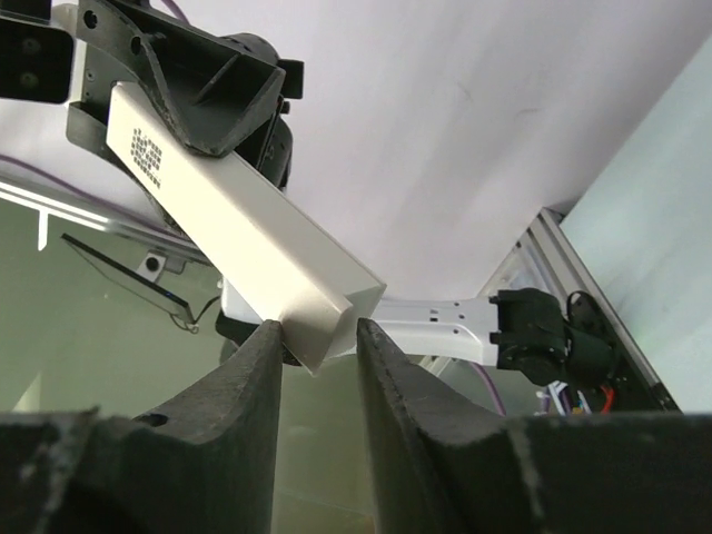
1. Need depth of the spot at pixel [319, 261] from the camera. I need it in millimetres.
approx. 140 mm
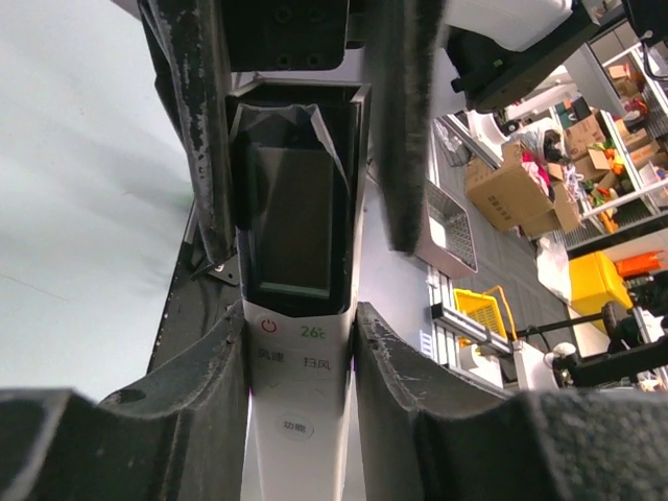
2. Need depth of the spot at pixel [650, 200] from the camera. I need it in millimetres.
approx. 3757 mm
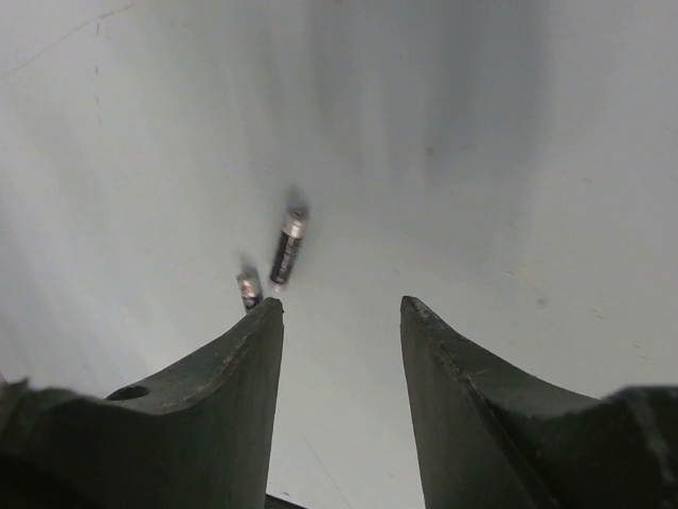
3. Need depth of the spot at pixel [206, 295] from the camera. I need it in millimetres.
approx. 253 mm
